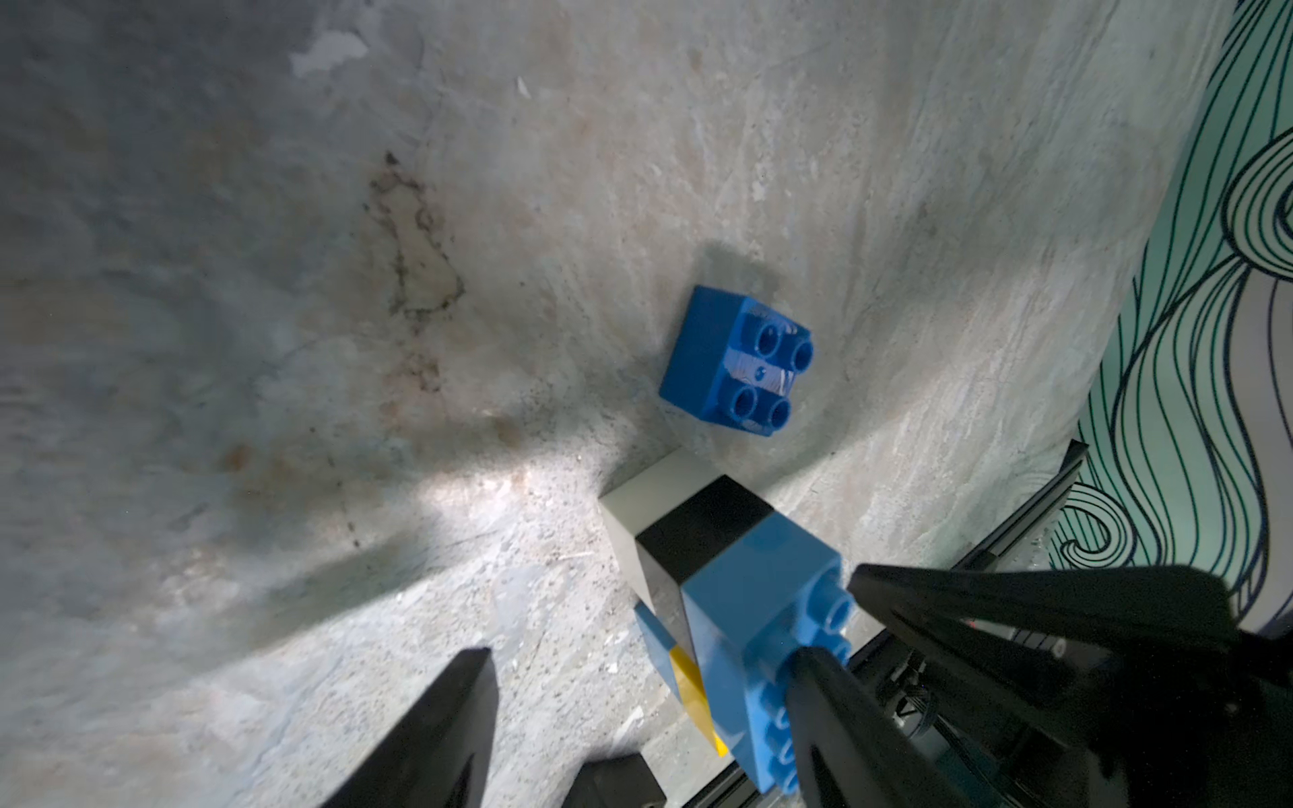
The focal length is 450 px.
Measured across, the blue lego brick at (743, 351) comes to 3.4 cm.
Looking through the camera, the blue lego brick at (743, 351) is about 11.3 cm away.
